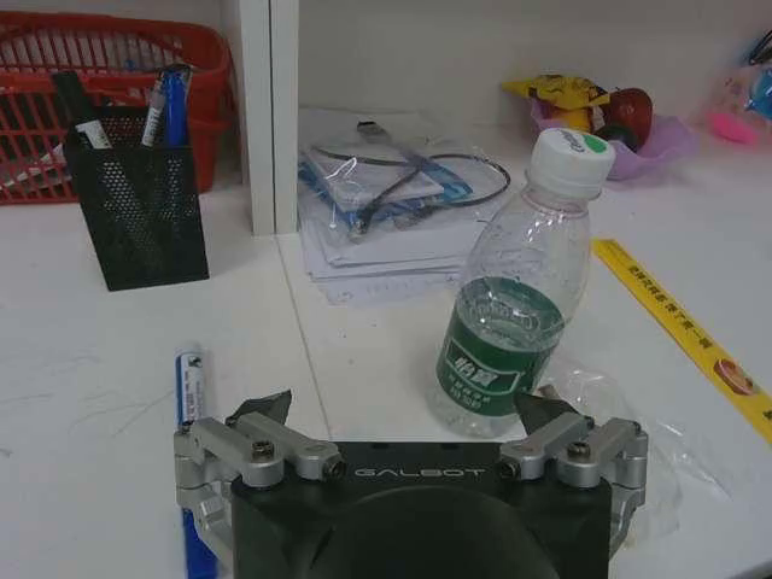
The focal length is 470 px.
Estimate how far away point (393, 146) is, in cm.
51.8
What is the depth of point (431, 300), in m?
0.38
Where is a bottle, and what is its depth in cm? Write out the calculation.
Location: (524, 278)
Edges: (469, 256), (574, 308)
Size in the image = sqrt((574 - 469)^2 + (308 - 256)^2) = 117 px
Actual size ≈ 5.9 cm
Depth = focal length * actual size / size in the image = 470 * 5.9 / 117 = 23.7 cm
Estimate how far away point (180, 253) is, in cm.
34.5
